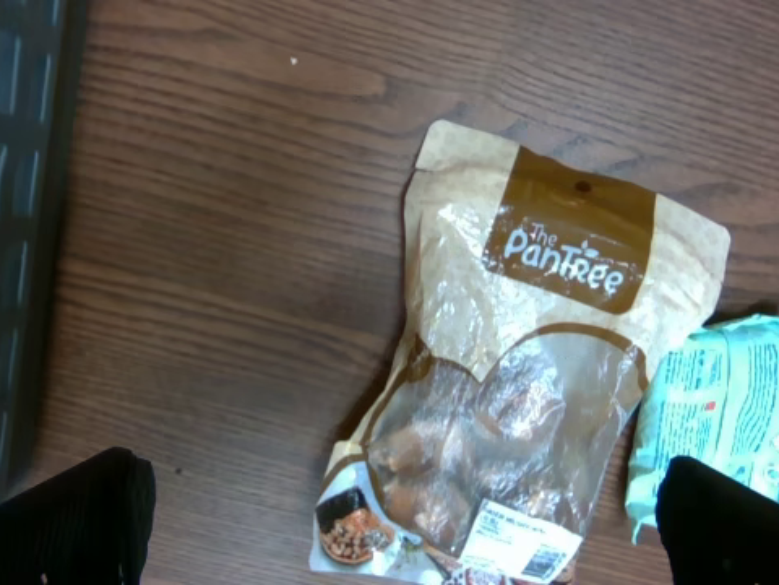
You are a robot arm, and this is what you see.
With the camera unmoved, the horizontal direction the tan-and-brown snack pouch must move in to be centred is left.
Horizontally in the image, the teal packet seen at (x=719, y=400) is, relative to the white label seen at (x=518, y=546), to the right.
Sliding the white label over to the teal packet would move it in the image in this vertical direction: up.
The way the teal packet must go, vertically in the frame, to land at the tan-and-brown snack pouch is up.
